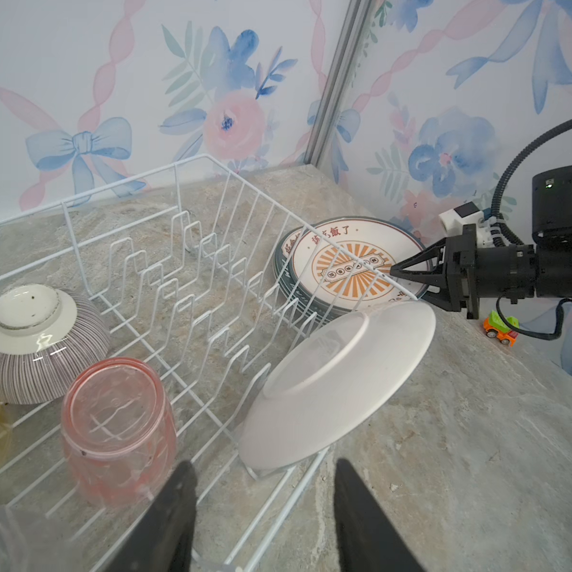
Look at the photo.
In this photo, the way the ribbed bowl near (27, 378) must go, left or right, to reach the pink tumbler near (116, 414) is right.
direction to move the white plate near (346, 369) to reach the ribbed bowl near (27, 378), left or right: left
